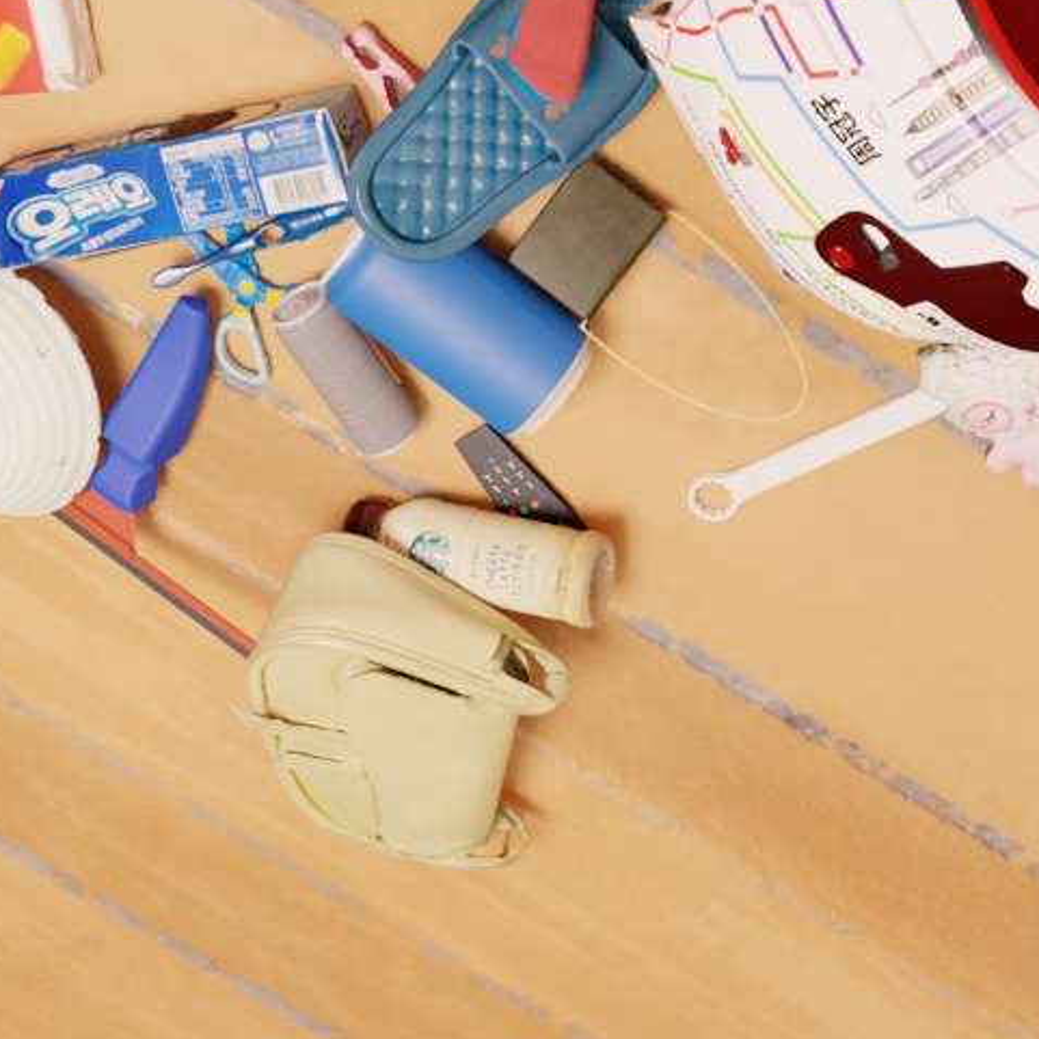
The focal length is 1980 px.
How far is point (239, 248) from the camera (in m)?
1.136
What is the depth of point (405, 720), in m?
1.159
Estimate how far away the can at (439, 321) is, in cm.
111.0
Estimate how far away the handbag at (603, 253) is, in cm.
109.3
